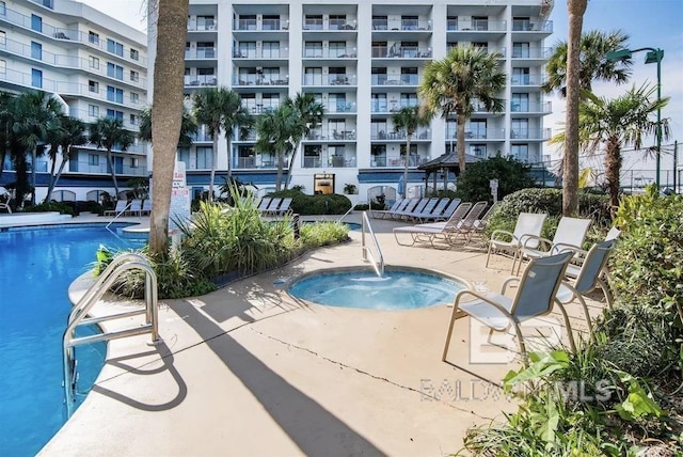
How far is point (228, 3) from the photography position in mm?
30797

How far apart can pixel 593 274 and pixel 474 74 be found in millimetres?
14941

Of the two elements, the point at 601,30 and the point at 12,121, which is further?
the point at 12,121

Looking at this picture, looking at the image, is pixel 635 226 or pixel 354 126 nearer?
pixel 635 226

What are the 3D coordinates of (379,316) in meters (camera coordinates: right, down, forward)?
(0.40, 0.92, 4.08)

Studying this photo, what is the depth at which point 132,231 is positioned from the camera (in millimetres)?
14727

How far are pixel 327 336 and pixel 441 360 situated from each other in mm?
1048

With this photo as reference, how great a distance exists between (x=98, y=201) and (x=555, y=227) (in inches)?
1336

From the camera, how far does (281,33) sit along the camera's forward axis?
31109 millimetres

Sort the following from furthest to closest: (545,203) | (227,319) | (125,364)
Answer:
1. (545,203)
2. (227,319)
3. (125,364)

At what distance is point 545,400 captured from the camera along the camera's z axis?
2037 mm

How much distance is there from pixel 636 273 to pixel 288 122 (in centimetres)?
2232

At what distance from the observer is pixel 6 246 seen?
480 inches

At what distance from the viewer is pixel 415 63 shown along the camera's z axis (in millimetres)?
31531

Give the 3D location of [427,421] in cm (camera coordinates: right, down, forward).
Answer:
(49, 110, 223)

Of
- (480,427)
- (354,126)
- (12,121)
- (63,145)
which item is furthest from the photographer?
(354,126)

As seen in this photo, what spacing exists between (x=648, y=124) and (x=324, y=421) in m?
9.22

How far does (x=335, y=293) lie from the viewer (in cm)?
569

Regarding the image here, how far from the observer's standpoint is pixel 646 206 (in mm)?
3199

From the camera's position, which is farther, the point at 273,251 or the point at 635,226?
the point at 273,251

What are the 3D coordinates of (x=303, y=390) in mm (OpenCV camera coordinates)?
(-250, 1067, 2578)

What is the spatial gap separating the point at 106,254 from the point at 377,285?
400 centimetres

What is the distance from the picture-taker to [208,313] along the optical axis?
166 inches
